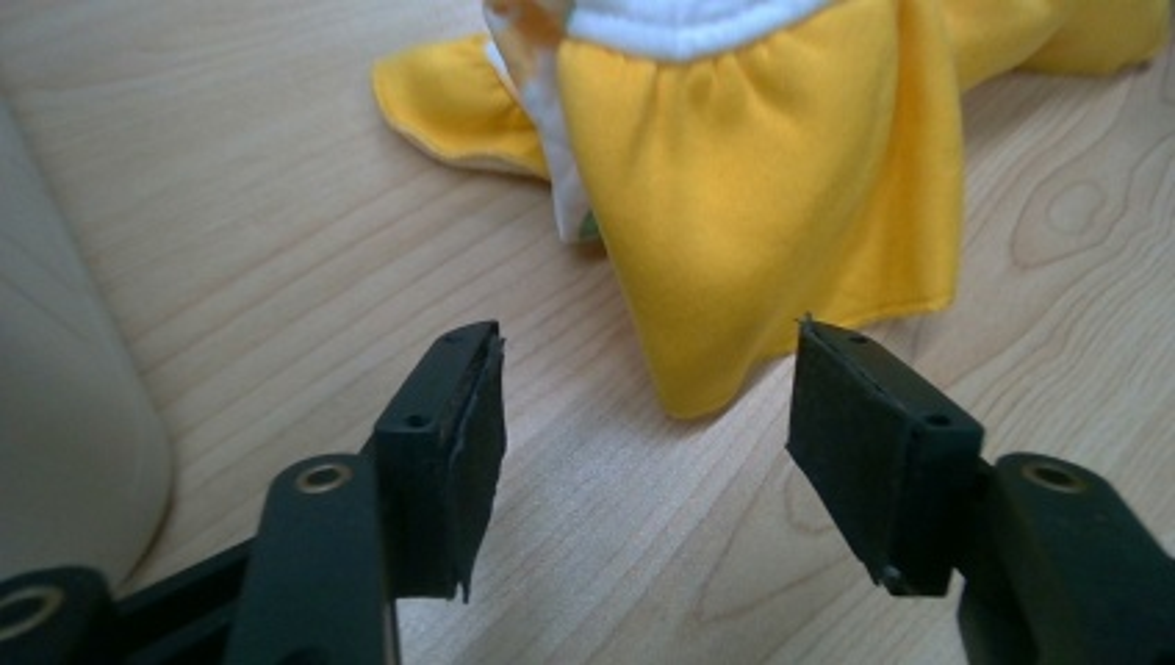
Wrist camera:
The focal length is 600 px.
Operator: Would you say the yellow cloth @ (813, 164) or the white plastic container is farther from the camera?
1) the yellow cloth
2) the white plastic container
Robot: 1) the yellow cloth
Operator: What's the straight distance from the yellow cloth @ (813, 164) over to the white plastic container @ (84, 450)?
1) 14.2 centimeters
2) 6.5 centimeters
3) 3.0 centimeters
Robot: 1) 14.2 centimeters
